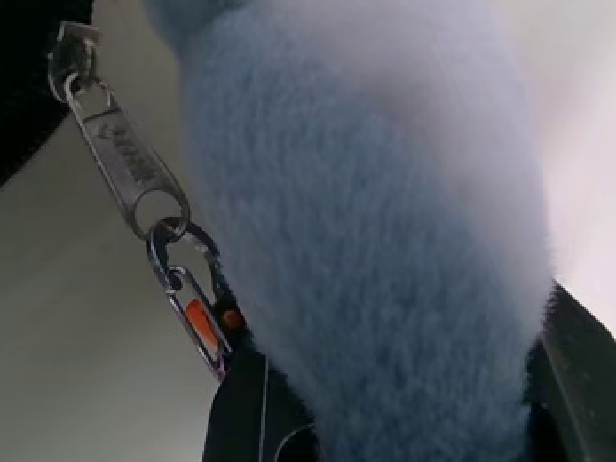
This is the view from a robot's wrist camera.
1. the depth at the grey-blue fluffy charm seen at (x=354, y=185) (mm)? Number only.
59
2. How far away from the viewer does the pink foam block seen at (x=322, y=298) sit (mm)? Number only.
not in the image
